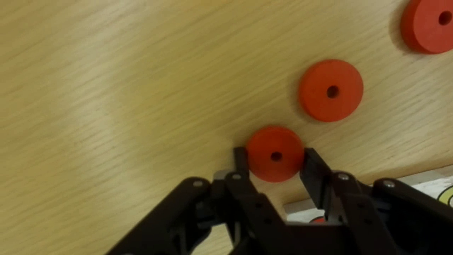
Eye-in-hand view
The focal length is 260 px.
(1) What width must the gripper clear to close on the orange token located at 331,88? No need to be exact. Reply in plain English.
Solution: That'd be about 4 centimeters.
(2) Depth estimate for the orange token located at 331,88, please. No need to be exact. Reply in plain English.
Solution: Around 15 centimeters.
